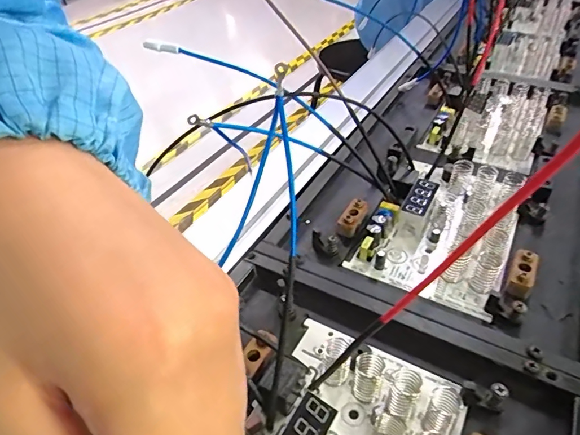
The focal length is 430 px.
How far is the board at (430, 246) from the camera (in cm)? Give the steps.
Endpoints: (342, 263), (492, 319)
True span: about 11.1 cm
Apparent span = sqrt((492 - 342)^2 + (319 - 263)^2) = 160 px
Distance = focal length * true span / apparent span = 430 * 11.1 / 160 = 29.8 cm
